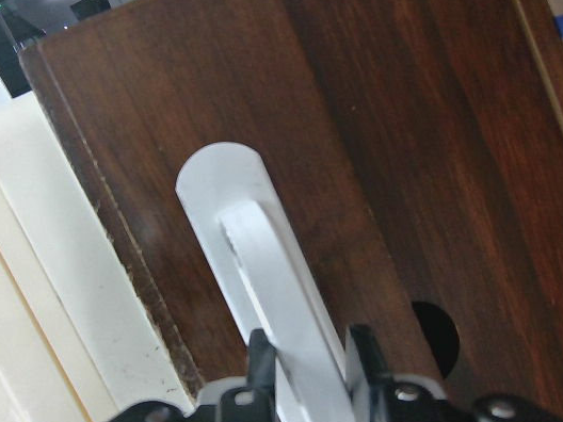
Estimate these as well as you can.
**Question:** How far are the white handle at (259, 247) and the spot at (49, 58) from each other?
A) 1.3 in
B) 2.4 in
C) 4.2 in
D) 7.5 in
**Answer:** C

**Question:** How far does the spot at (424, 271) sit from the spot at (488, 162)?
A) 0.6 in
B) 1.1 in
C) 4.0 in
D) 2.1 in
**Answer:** D

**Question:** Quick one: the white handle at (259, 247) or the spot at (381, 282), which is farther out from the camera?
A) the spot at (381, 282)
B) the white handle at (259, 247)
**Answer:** A

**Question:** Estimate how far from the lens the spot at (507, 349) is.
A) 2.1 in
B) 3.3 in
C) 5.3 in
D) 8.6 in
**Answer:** D

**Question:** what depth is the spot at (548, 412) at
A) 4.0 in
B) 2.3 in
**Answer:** A

